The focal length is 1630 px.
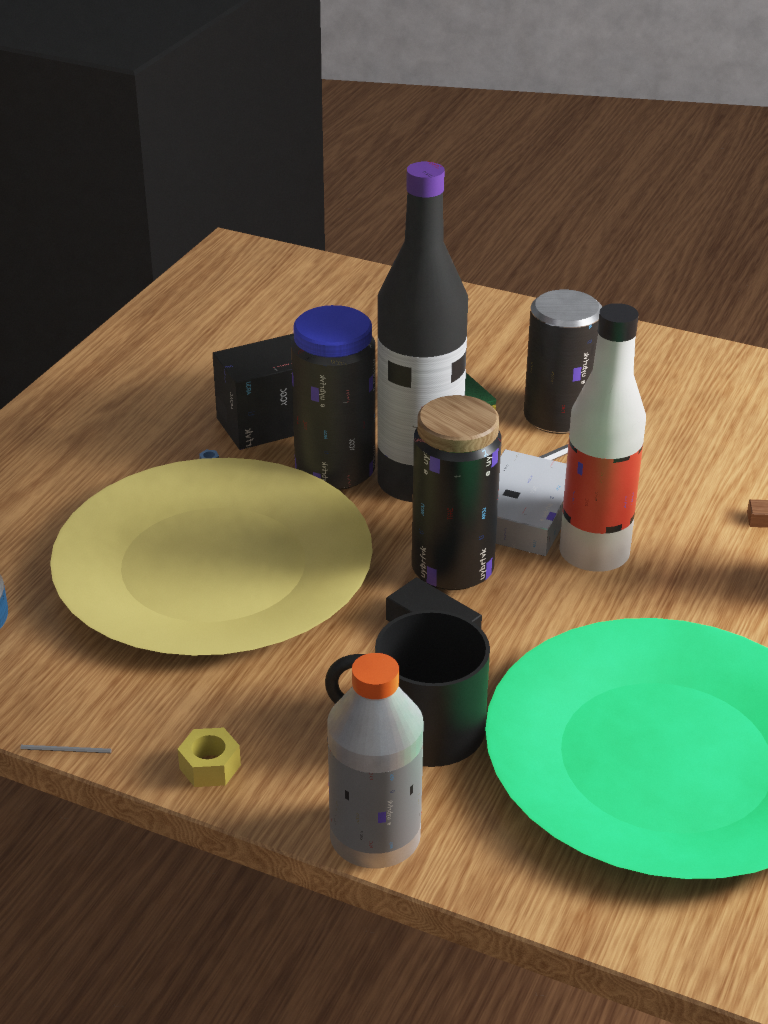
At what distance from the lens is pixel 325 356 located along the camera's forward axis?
137.4 centimetres

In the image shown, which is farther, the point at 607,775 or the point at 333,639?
the point at 333,639

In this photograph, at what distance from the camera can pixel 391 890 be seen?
43.00 inches

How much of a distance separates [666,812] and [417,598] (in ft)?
0.892

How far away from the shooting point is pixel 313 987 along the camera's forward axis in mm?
2021

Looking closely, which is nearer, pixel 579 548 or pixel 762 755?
pixel 762 755

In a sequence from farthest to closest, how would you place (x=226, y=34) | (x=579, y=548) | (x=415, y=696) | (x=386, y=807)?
1. (x=226, y=34)
2. (x=579, y=548)
3. (x=415, y=696)
4. (x=386, y=807)

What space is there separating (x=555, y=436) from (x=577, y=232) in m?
2.226

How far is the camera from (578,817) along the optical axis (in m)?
1.130

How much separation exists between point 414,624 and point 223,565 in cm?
22.8

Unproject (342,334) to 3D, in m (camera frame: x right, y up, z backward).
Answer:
(-0.035, 0.150, -1.378)

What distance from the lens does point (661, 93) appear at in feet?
14.010

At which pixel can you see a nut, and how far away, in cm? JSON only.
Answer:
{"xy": [209, 767], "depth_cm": 115.6}

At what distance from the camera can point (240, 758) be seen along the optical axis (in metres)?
1.190

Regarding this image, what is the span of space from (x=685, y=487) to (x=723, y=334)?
1919 mm

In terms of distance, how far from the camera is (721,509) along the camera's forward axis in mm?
1439

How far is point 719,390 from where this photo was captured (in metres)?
1.596

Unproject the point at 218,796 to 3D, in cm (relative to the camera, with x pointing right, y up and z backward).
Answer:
(-11.8, -20.3, -116.0)
